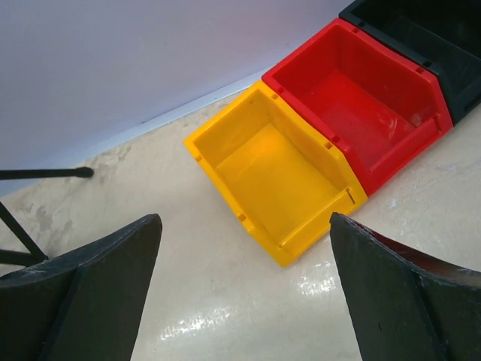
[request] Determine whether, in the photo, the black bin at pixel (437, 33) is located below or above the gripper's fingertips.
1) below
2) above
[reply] 2
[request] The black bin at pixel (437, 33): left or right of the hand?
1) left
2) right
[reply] 2
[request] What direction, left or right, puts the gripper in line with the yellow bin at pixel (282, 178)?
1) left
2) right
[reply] 2
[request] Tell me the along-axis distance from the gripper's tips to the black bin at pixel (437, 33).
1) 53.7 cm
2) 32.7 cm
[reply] 2
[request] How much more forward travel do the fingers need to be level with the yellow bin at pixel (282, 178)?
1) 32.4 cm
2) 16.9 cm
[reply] 2
